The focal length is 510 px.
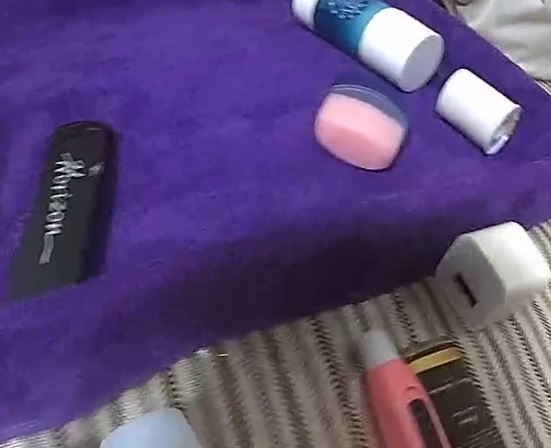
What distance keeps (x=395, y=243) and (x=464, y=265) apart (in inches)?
1.34

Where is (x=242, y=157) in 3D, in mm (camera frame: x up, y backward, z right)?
(25, -191, -12)

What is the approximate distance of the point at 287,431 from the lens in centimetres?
12.8

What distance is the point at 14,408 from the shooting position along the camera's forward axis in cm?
10.3

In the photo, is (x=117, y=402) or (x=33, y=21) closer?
(x=117, y=402)

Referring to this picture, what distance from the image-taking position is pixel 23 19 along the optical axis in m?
0.224

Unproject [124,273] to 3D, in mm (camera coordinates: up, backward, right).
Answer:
(-11, -108, -33)

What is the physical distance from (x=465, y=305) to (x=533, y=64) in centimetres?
24.8

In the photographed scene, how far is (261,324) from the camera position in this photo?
13.8 cm

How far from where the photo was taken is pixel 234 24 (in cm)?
26.7

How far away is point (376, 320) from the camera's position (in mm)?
159

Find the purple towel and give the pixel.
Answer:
(232, 225)

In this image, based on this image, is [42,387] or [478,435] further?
[478,435]

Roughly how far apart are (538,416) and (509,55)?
0.874 ft

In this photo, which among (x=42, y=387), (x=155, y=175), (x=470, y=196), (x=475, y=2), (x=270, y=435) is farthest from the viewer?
(x=475, y=2)

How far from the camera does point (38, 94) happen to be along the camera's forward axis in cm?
20.0

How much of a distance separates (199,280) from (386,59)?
0.173 meters

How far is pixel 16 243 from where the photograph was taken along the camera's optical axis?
0.479ft
